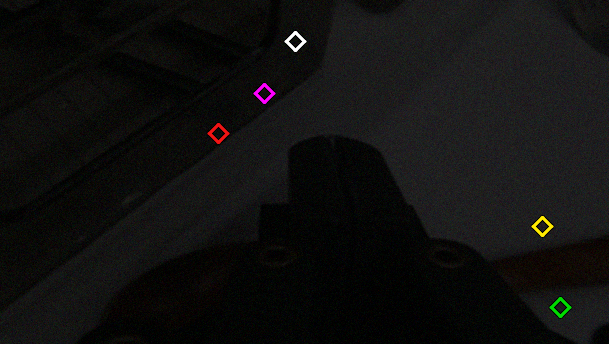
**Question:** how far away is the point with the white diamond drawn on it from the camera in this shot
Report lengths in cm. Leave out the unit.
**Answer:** 15.1

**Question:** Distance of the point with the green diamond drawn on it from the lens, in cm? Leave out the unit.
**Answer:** 14.7

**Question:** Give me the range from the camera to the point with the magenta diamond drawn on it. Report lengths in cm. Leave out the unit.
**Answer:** 15.8

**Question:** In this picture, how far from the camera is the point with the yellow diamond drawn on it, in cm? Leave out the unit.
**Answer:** 15.9

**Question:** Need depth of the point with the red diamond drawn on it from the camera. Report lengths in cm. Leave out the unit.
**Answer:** 15.5

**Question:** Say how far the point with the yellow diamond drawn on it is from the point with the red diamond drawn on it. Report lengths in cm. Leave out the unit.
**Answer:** 10.7

